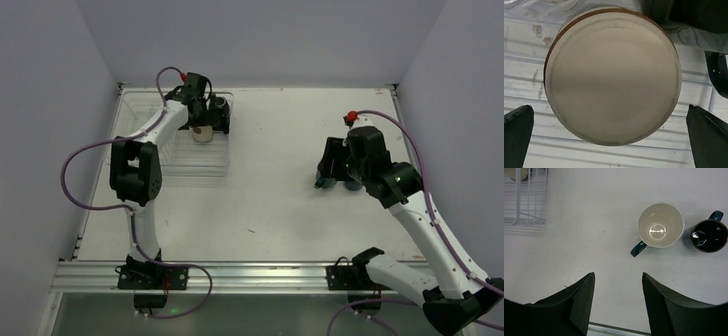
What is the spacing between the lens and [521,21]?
0.215m

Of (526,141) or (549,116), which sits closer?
(526,141)

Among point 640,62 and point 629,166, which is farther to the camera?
point 629,166

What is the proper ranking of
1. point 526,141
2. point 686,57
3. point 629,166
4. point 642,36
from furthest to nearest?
point 629,166 → point 686,57 → point 526,141 → point 642,36

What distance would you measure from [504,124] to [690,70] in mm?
159

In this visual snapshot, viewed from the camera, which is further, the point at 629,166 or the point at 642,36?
the point at 629,166

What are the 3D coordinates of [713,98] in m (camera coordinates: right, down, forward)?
(0.085, 0.013, 0.237)

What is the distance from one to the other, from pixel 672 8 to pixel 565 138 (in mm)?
156

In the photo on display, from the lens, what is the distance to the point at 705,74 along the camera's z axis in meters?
0.230

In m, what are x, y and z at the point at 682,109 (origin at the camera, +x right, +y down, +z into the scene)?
(0.058, 0.022, 0.239)

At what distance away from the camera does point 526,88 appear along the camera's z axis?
23.1cm

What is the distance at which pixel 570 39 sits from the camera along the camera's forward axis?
121 mm

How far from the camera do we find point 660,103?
0.129 meters

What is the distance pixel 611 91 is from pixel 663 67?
26 mm

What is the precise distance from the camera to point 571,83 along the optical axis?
0.411 feet

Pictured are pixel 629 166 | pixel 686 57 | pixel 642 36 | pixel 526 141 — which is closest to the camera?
pixel 642 36

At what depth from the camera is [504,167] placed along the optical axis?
11.7 centimetres

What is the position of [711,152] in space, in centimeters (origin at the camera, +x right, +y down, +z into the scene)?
(3.6, 2.6, 10.4)

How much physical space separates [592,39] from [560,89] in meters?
0.027

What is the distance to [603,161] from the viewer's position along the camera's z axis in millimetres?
253

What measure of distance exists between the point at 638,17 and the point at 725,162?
6.9 cm

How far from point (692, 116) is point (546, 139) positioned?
15.4cm

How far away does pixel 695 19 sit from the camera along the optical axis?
0.125m
